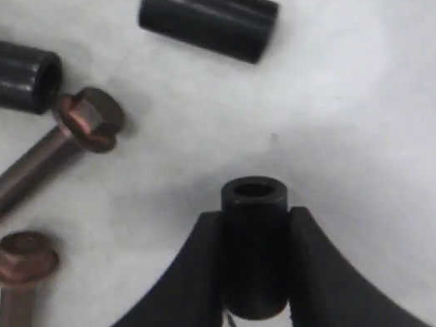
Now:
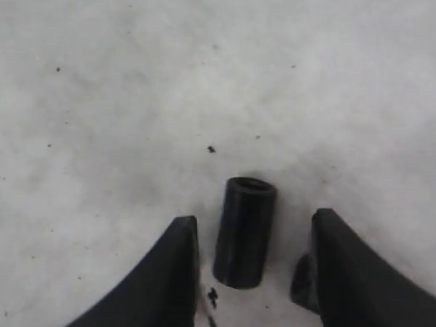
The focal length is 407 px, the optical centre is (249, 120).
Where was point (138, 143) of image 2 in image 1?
out of view
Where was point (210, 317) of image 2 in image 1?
out of view
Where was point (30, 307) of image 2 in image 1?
out of view
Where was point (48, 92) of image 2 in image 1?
out of view
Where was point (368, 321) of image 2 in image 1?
on the gripper
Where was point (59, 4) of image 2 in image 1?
out of view
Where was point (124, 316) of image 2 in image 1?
on the gripper
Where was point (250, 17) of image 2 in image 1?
out of view
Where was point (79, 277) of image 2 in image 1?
out of view
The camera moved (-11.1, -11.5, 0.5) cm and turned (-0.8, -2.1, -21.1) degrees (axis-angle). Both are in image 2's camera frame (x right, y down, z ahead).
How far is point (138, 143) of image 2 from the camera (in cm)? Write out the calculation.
Same point in image 1: out of view, so can't triangulate
Depth by eye: about 15.2 cm
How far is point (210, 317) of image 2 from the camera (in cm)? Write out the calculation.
Same point in image 1: out of view, so can't triangulate
Depth by eye: about 15.8 cm
